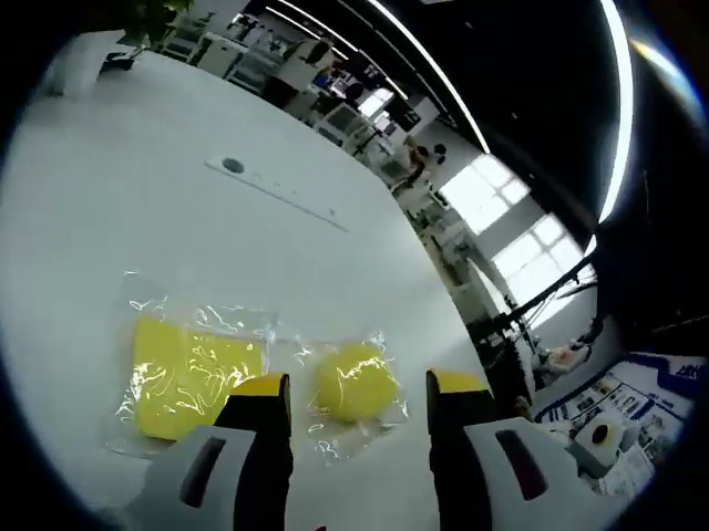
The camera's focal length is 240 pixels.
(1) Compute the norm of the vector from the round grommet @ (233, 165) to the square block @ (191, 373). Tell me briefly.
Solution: ~323 millimetres
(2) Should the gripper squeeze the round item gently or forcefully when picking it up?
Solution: Gently
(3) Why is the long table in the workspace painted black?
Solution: The table is not black; its surface is white.
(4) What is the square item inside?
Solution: The square item is inside a clear plastic bag.
